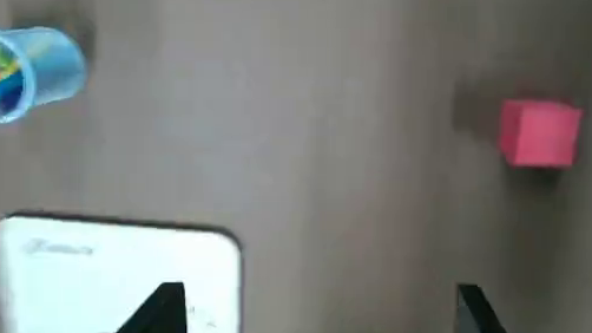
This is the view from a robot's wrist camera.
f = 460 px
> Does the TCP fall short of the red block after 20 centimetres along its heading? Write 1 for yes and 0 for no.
1
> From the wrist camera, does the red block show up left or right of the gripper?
Right, no doubt.
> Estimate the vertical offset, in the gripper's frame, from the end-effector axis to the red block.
Just 2.4 centimetres up.
